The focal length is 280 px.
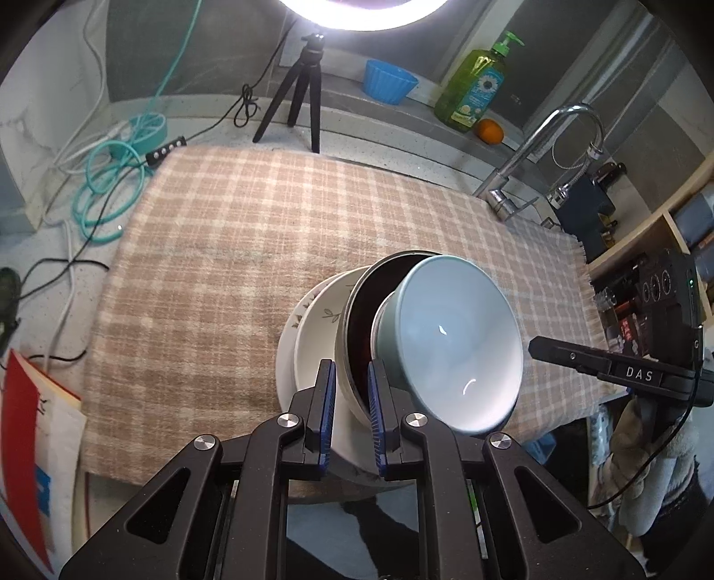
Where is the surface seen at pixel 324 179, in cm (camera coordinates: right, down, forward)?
(-3.7, -16.0, 35.1)

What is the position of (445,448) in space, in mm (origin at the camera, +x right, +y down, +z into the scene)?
(26, 42, 64)

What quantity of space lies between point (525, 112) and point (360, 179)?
66.8 cm

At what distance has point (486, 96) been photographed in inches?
16.15

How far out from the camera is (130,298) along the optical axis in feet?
0.66

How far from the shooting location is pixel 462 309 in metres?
0.17

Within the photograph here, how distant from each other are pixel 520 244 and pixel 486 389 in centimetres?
43.3

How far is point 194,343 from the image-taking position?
21.0 cm

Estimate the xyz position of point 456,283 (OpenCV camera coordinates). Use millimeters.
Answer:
(66, -8, 167)

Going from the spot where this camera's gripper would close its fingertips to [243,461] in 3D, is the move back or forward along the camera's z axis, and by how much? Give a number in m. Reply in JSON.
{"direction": "back", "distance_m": 0.069}

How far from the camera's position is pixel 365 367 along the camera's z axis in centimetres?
14.5

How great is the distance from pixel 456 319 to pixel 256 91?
51.0cm

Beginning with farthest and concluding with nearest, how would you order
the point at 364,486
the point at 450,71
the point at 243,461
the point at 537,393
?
the point at 450,71, the point at 537,393, the point at 364,486, the point at 243,461

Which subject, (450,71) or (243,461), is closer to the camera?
(243,461)

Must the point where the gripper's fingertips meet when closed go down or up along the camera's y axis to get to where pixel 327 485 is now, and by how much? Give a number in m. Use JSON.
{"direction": "down", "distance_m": 0.127}

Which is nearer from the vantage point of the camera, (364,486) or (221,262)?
(364,486)

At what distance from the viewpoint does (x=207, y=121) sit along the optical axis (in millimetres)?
388

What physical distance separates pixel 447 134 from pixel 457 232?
0.907 ft

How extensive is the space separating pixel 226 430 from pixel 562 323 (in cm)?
56.5

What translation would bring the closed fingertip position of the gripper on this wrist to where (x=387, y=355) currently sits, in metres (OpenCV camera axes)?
(0.017, -0.006, 0.001)

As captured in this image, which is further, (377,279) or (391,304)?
(377,279)

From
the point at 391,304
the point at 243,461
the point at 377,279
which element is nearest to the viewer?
the point at 243,461

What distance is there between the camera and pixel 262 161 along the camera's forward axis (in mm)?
333

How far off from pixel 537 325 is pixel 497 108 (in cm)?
62.6

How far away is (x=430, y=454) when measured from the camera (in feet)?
0.20

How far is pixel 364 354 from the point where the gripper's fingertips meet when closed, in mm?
19

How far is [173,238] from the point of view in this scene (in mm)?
240
